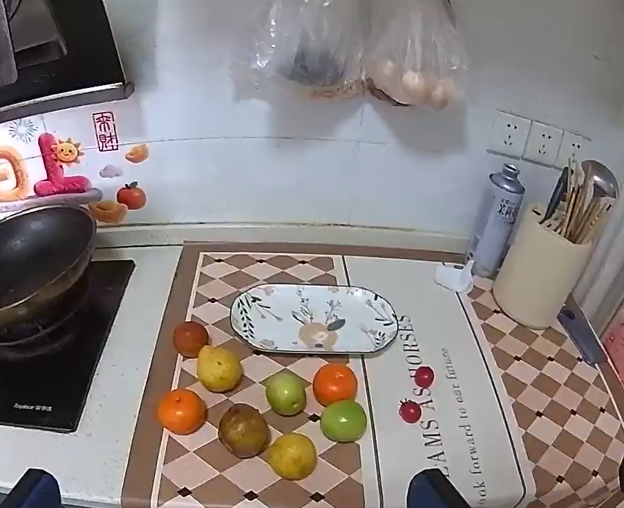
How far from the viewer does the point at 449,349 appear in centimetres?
68.8

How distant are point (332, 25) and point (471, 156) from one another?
1.308 ft

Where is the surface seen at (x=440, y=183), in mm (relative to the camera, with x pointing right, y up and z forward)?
(266, 151, 841)

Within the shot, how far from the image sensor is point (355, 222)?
88.6cm

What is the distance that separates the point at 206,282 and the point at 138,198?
0.758ft

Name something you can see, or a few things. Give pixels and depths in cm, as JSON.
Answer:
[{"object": "spray can", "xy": [499, 221], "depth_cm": 79.6}, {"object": "empty oval patterned plate", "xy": [314, 319], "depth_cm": 69.9}, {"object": "utensil holder", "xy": [547, 273], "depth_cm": 69.3}, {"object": "brown pear", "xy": [244, 430], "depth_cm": 46.5}, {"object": "wok", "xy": [19, 273], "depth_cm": 65.0}, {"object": "dark red fruit", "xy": [191, 336], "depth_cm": 59.2}]

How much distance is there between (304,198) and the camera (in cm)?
84.3

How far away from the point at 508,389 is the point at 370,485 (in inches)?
12.08

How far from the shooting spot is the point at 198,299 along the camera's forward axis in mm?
724

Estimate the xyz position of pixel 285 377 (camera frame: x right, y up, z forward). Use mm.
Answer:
(-33, -164, 546)

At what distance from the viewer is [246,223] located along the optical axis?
2.833 feet

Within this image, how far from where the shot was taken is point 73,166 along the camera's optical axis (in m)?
0.735

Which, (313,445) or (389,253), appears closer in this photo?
(313,445)

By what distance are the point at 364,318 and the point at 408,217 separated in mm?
280

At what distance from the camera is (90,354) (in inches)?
23.36

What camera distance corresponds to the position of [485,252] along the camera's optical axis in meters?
0.842

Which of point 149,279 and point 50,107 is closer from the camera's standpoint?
point 50,107

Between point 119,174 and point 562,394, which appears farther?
point 119,174
